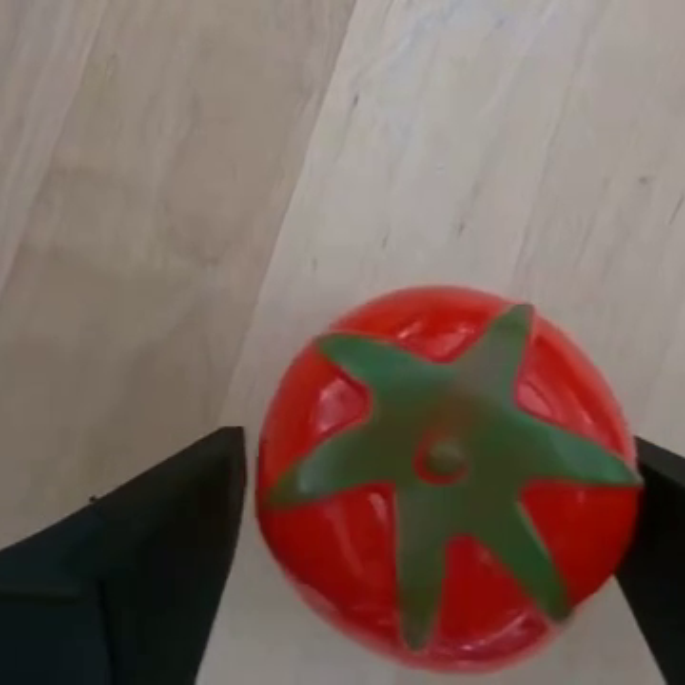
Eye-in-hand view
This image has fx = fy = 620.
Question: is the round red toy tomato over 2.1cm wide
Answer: yes

